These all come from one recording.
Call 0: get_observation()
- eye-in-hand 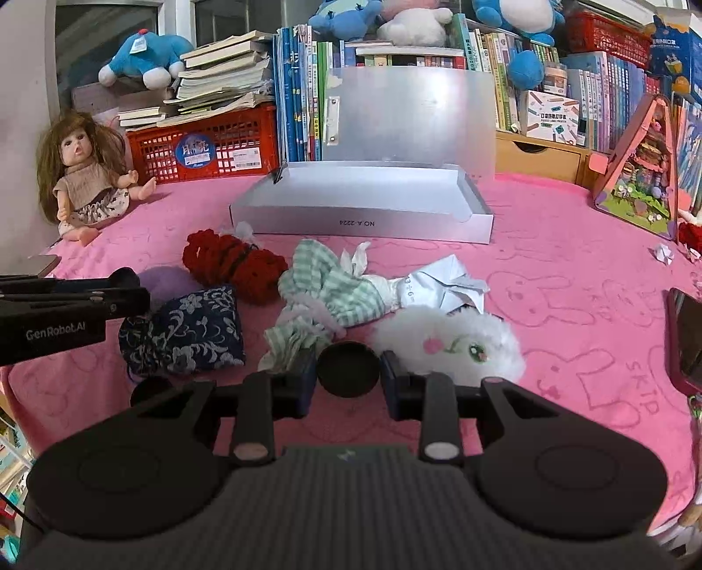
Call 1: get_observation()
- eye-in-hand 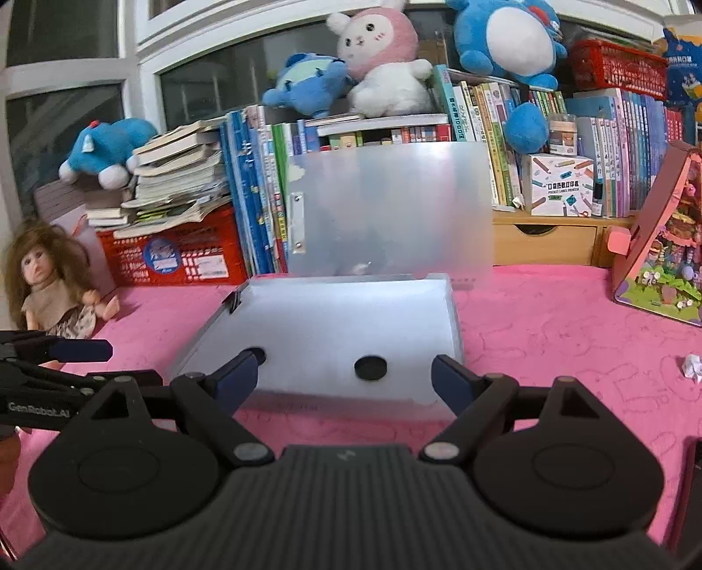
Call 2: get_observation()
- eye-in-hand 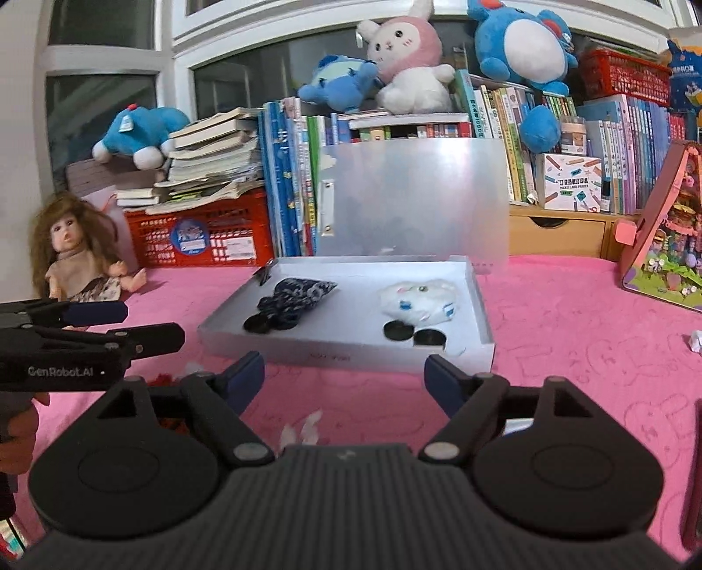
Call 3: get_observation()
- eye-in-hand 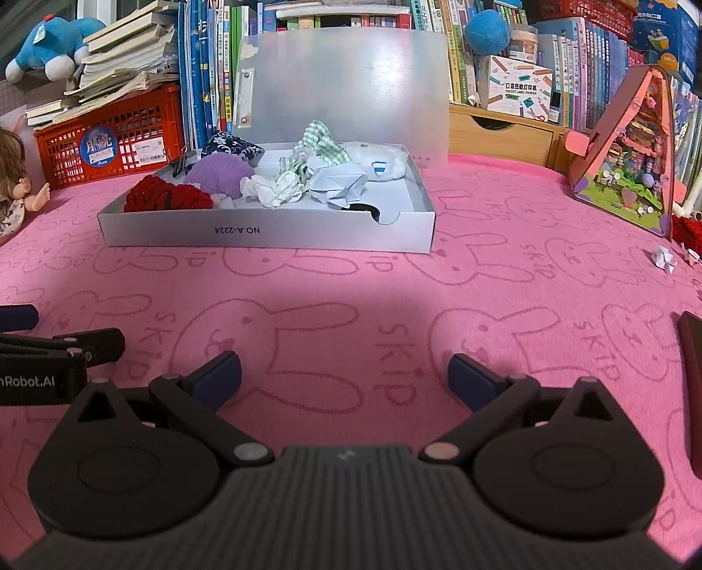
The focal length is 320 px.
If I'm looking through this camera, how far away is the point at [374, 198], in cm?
Maybe 32.2 cm.
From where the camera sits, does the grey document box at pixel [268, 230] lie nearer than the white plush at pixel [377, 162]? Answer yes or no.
yes
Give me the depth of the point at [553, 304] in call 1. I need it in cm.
38.4 cm from the camera.
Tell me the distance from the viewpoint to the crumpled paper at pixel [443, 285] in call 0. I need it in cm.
About 20.5 cm.
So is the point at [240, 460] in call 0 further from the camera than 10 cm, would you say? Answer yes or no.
no
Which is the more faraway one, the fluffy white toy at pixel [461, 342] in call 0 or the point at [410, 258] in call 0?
The point at [410, 258] in call 0 lies farther out.
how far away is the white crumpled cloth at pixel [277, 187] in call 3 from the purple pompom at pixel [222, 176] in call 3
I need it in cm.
About 7.0 cm, straight-line.
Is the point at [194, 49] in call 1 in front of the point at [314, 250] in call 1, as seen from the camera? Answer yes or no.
no
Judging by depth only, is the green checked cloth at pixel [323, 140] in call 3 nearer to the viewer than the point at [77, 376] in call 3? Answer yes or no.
no
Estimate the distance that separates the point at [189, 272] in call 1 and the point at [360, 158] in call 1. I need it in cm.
That's roughly 38.0 cm.
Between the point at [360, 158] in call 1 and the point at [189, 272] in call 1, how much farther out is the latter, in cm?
My estimate is 10.8 cm.
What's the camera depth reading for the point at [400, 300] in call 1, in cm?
43.4 cm from the camera.
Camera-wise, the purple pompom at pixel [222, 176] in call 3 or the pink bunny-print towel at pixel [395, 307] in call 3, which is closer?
The pink bunny-print towel is closer to the camera.
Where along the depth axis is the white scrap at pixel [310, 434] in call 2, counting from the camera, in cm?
The depth is 23.1 cm.
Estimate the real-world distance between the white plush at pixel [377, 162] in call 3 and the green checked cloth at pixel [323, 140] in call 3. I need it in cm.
Roughly 6.6 cm.
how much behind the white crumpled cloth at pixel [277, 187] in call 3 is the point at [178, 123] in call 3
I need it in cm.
12.9 cm behind.
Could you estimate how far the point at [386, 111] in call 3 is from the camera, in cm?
Its depth is about 41.7 cm.
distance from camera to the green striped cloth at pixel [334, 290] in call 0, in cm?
The depth is 20.6 cm.
